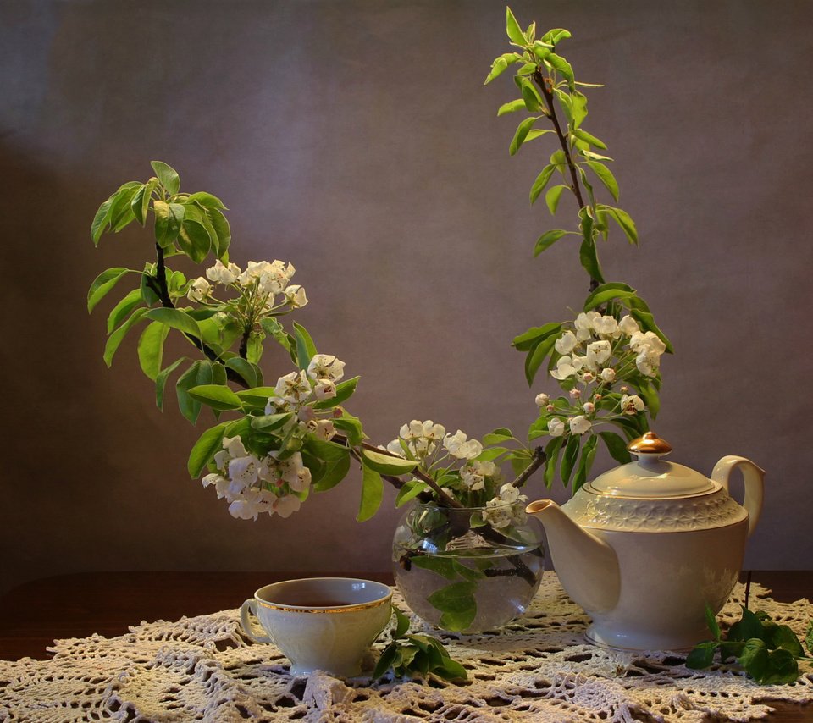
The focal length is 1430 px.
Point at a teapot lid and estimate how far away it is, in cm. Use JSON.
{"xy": [651, 474], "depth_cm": 110.9}
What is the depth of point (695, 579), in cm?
107.3
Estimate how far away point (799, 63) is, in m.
1.50
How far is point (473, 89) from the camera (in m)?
1.51
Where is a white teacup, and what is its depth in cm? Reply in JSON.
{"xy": [321, 621], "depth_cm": 101.9}
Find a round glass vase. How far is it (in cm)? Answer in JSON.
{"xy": [468, 565], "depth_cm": 112.0}
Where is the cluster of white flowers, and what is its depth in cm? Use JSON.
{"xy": [600, 367], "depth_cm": 113.9}
